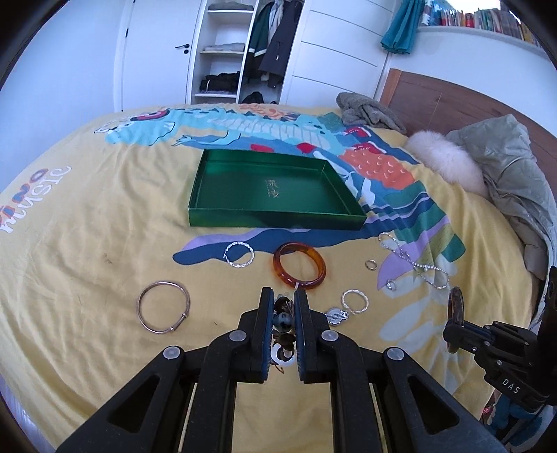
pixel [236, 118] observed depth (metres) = 0.751
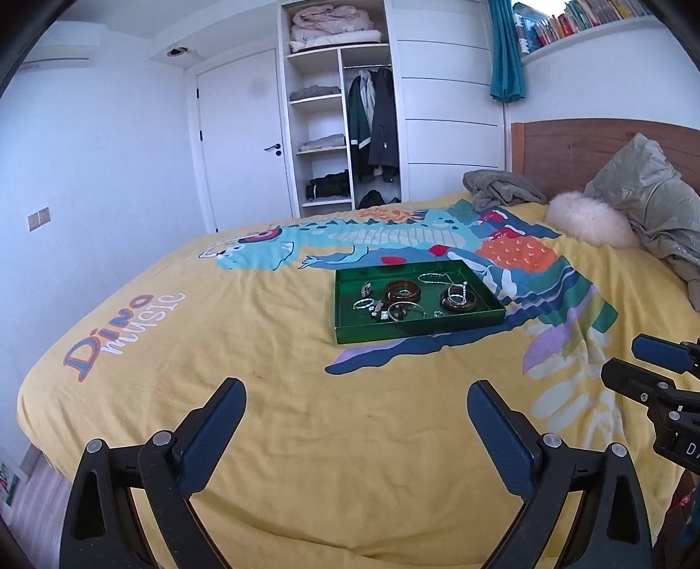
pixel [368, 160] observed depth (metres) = 1.697
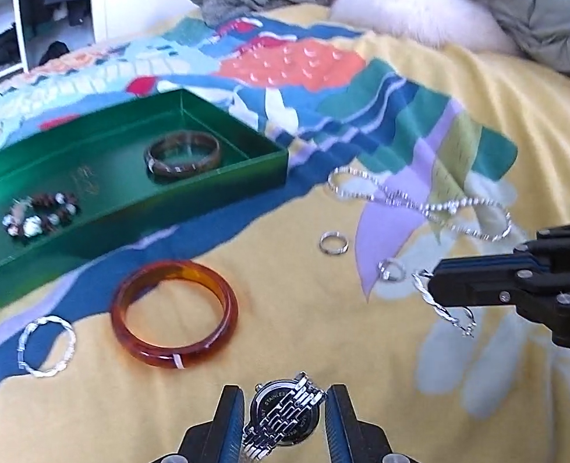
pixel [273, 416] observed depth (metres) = 0.105
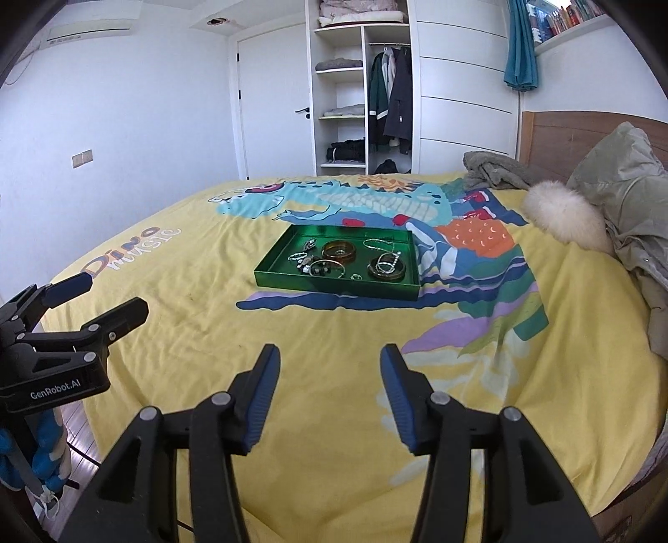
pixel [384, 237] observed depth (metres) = 0.604
